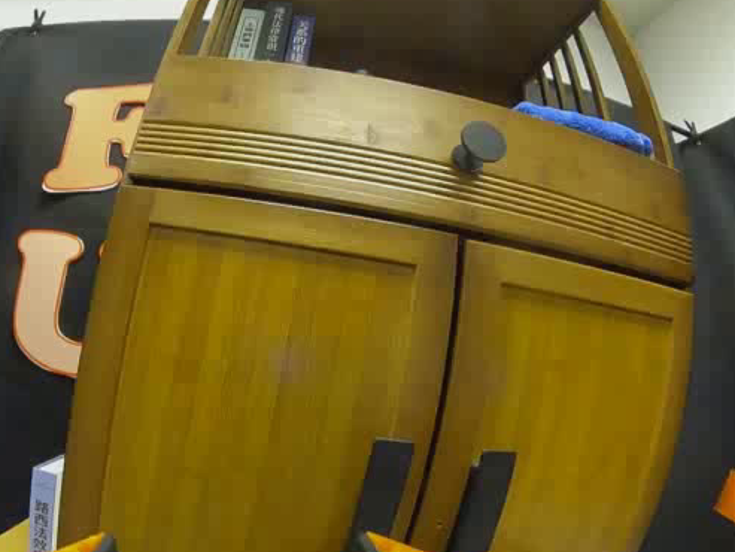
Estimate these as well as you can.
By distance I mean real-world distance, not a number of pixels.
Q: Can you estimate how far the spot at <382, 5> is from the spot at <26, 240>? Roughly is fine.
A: 85 cm
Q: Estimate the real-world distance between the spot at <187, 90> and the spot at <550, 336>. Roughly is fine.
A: 38 cm
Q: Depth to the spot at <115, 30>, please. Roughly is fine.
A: 89 cm
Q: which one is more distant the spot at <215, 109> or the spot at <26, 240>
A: the spot at <26, 240>
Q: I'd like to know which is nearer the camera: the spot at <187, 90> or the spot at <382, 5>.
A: the spot at <187, 90>
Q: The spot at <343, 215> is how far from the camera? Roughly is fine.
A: 35 cm
